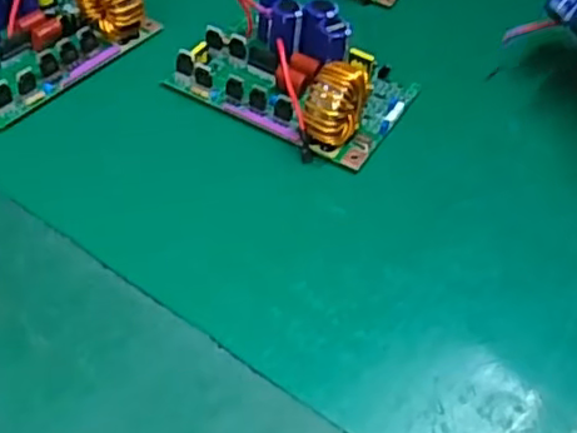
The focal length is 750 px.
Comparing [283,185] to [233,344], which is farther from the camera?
[283,185]

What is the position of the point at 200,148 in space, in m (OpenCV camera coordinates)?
(-0.071, -0.056, 0.612)

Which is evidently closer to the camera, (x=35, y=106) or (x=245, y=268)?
(x=245, y=268)

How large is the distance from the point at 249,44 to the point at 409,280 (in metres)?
0.269

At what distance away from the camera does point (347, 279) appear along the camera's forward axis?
1.752 ft

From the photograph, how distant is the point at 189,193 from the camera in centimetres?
58.1

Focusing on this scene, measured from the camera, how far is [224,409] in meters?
0.456

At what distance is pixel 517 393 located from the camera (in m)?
0.484

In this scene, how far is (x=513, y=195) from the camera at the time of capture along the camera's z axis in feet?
1.993

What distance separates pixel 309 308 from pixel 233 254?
0.070 metres

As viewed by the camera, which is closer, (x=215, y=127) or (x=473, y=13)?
(x=215, y=127)

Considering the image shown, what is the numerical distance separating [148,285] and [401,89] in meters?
0.304

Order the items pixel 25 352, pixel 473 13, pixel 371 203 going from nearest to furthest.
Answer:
pixel 25 352 < pixel 371 203 < pixel 473 13

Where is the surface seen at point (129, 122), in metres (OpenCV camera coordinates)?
(-0.133, -0.080, 0.629)

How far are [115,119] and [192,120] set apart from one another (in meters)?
0.064

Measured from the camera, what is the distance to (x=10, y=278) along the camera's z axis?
0.511 meters

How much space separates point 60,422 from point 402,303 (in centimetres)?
23.7

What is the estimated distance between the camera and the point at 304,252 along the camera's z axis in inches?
21.50

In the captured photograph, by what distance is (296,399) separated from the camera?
46.7cm

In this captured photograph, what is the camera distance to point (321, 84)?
0.583 meters

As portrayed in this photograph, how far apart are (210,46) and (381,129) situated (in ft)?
0.567

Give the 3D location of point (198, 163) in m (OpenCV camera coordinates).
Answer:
(-0.072, -0.043, 0.602)

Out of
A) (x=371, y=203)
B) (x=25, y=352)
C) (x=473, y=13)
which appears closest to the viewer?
(x=25, y=352)
